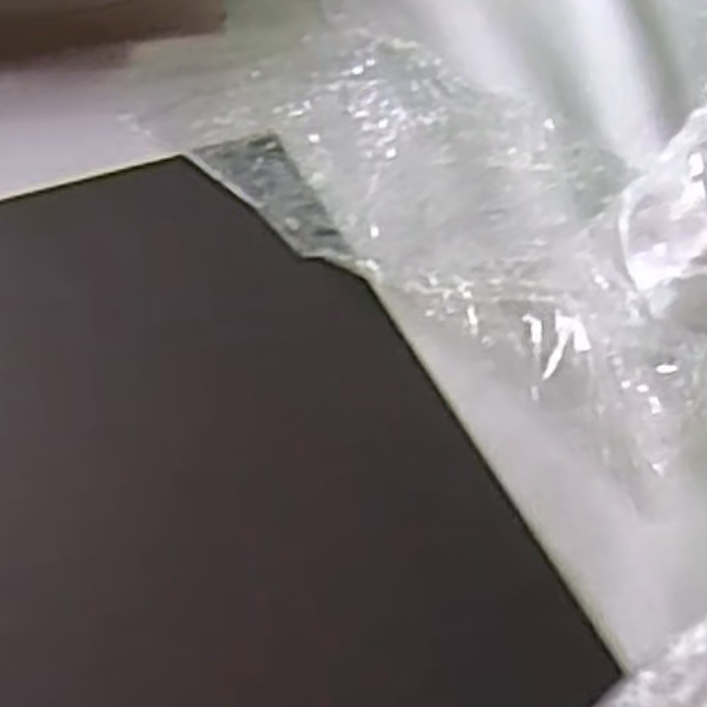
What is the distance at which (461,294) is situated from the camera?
65.6 centimetres

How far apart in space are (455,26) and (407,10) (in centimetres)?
4.5

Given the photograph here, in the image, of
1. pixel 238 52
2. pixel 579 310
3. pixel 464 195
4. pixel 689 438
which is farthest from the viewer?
pixel 238 52

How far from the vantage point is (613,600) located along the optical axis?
1.812 feet

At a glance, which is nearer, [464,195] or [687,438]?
[687,438]

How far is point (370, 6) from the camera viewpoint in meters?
0.936

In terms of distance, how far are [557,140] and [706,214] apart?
0.455ft

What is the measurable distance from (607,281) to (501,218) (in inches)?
3.83

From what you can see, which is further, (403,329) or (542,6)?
(542,6)

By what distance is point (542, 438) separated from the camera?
63.0cm

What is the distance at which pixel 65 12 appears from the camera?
0.886 meters

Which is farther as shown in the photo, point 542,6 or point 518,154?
point 542,6

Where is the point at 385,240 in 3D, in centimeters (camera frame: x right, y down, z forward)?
(2.1, -7.2, 73.5)

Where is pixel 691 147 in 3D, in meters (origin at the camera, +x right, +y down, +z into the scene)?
(0.209, -0.128, 0.705)

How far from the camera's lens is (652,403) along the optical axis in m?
0.632

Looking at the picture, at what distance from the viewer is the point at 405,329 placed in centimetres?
66.5

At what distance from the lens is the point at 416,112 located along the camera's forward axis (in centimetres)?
81.0

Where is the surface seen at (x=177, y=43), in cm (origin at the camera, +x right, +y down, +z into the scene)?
(-13.2, -23.3, 89.5)

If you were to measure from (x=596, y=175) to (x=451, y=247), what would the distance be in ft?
0.396

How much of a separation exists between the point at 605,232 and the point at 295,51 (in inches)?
11.42

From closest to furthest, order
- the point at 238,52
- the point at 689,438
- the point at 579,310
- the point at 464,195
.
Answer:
the point at 689,438 < the point at 579,310 < the point at 464,195 < the point at 238,52

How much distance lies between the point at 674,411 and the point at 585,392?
0.052 meters

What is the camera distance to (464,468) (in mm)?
630
